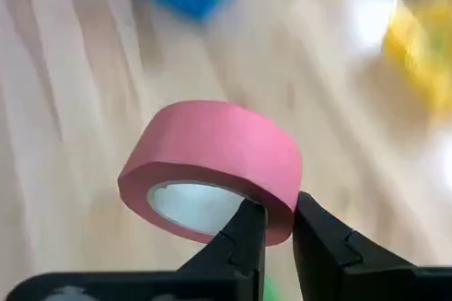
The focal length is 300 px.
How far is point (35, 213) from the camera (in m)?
0.282
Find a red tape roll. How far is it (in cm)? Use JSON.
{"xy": [210, 146], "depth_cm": 8.7}
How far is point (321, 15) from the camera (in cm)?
43.4
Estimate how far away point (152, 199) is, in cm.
11.0
